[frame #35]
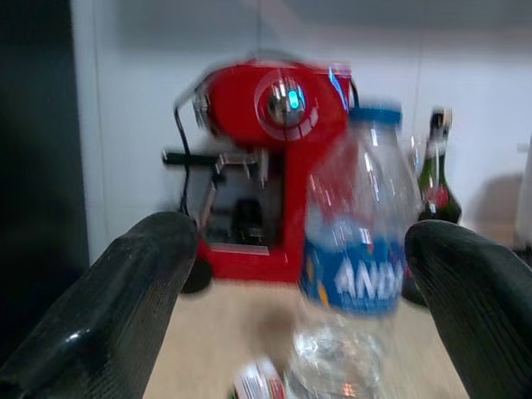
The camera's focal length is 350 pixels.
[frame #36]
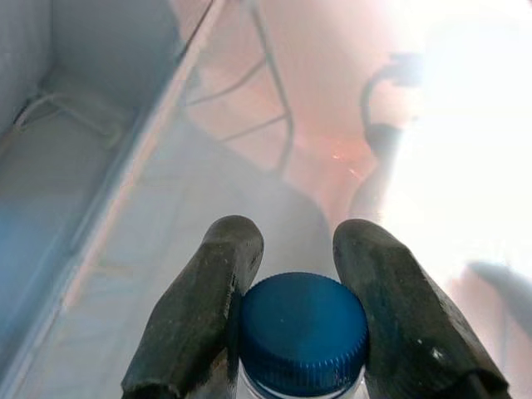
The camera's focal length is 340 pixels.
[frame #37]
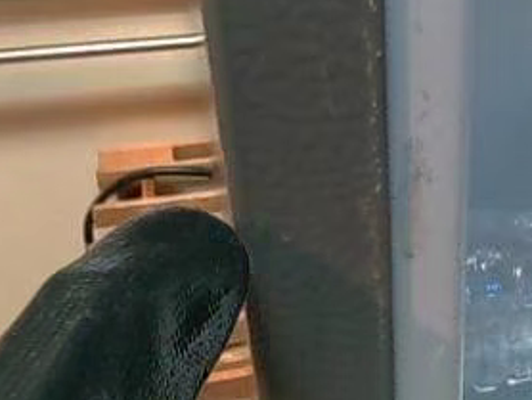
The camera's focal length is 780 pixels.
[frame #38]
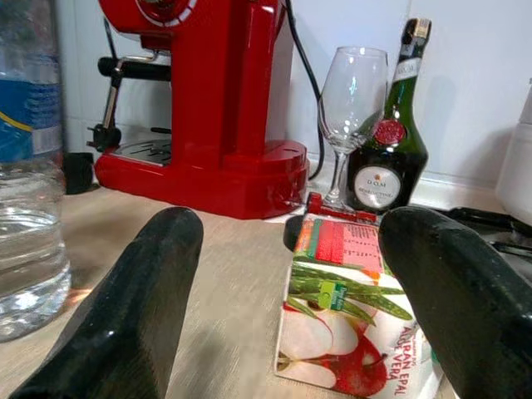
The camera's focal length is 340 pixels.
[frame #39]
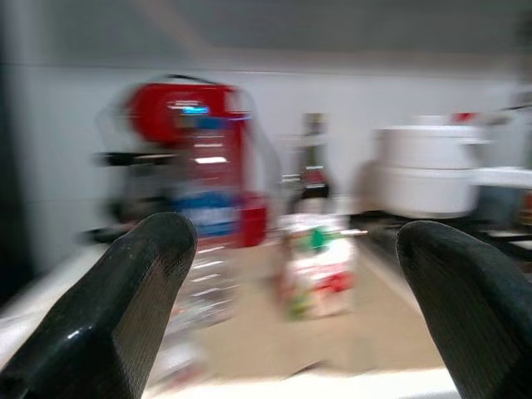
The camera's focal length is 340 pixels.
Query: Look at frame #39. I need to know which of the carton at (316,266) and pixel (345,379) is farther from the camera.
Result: The carton at (316,266)
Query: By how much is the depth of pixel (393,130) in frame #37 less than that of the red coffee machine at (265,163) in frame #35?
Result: 39.5 centimeters
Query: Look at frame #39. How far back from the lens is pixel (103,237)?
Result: 58.3 centimeters
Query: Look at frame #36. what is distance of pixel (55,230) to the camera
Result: 35.7 centimeters
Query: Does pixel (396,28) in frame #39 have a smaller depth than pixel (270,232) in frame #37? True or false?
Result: False
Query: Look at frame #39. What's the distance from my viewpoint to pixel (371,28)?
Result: 80.3 centimeters
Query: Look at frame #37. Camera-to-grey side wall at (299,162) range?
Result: 10.3 centimeters
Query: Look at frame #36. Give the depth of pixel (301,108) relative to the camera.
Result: 31.2 centimeters
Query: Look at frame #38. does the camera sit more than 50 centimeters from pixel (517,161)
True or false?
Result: False
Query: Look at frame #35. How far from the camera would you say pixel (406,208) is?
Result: 18.9 centimeters
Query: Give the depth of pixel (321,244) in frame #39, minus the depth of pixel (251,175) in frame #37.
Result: 25.7 centimeters
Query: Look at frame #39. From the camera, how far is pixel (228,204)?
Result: 32.6 centimeters
